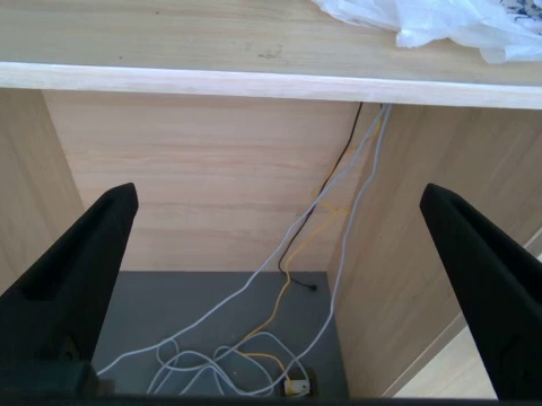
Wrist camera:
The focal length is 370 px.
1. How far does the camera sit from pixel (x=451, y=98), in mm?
about 252 millimeters
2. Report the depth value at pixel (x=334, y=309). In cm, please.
about 119.1 centimeters
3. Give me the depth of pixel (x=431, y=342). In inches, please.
about 26.0 inches
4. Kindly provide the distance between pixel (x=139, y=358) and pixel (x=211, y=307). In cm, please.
about 25.6 centimeters
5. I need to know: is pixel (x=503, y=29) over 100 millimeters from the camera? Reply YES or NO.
YES
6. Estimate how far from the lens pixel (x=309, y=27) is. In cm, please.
about 30.2 centimeters
